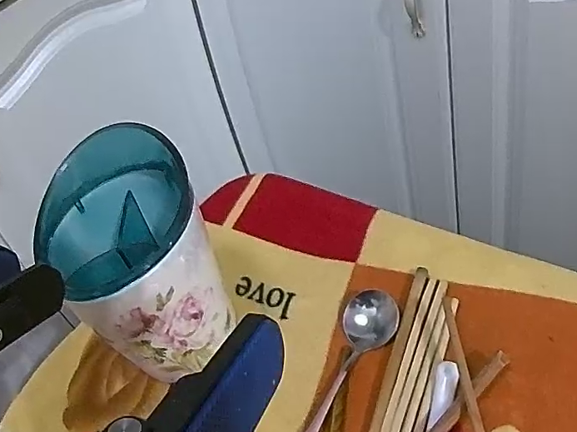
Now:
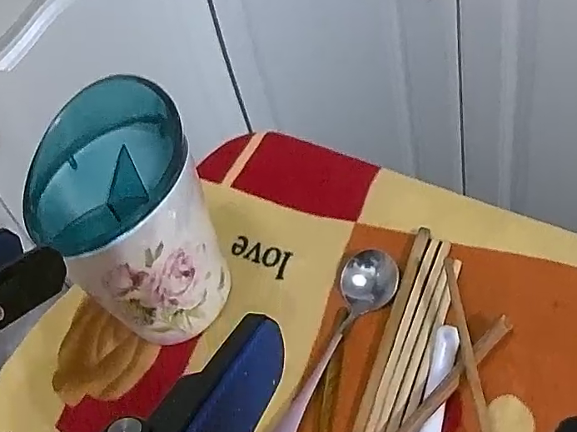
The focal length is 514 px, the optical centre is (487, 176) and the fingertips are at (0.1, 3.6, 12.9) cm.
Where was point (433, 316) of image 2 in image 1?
[433, 353]
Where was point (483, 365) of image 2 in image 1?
[482, 398]
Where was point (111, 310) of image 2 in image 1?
[120, 350]
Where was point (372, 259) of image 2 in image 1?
[373, 299]
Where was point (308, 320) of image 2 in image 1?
[313, 358]
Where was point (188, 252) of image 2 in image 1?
[197, 296]
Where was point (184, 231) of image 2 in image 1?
[193, 276]
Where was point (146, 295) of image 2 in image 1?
[157, 337]
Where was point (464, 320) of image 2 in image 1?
[462, 355]
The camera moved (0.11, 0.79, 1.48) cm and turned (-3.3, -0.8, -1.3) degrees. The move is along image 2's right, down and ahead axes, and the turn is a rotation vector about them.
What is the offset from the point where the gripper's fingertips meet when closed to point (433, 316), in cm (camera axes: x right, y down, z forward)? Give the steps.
Same point in image 1: (433, 353)
Lens distortion: small
With the camera's turn undone = (433, 353) rotated by (3.3, 0.8, 1.3) degrees = (438, 319)
Parallax in x = 438 − 433 = 5 px, too small to triangulate
Estimated depth ≈ 31.0 cm
Right of the camera ≈ -3.3 cm
Down from the camera ≈ 8.7 cm
From the fingertips = (right, down, depth) − fingertips = (-3.3, 8.7, 31.0) − (0.1, 3.6, 12.9) = (-3.4, 5.1, 18.1) cm
Would the fingertips close on that exact spot? no
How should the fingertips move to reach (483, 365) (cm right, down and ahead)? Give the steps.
Same point in image 1: (482, 398)
Lens distortion: too large to triangulate
Estimated depth ≈ 29.0 cm
Right of the camera ≈ -0.2 cm
Down from the camera ≈ 11.2 cm
From the fingertips = (right, down, depth) − fingertips = (-0.2, 11.2, 29.0) − (0.1, 3.6, 12.9) = (-0.3, 7.6, 16.1) cm
Would the fingertips close on that exact spot? no
